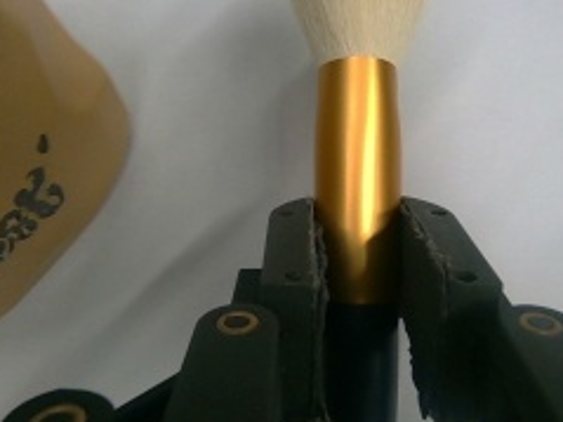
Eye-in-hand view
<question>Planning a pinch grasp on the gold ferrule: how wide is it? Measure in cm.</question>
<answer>approximately 1.5 cm</answer>
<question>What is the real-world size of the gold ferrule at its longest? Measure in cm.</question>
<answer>approximately 4.4 cm</answer>
